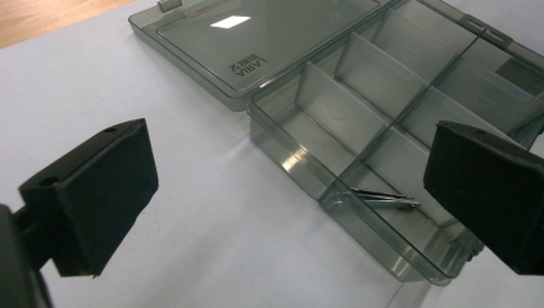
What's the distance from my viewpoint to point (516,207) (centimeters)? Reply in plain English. Looking through the camera, point (516,207) is about 6.3 cm away.
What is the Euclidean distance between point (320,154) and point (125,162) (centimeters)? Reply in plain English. The actual distance between point (320,154) and point (125,162) is close to 13.7 cm.
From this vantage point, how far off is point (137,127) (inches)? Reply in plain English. Along the camera's viewing axis, point (137,127) is 3.2 in out.
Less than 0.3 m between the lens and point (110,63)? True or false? True.
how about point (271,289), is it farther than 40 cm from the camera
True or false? False.
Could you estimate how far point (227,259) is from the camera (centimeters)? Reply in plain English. From the viewpoint of this photo, point (227,259) is 15.1 cm away.
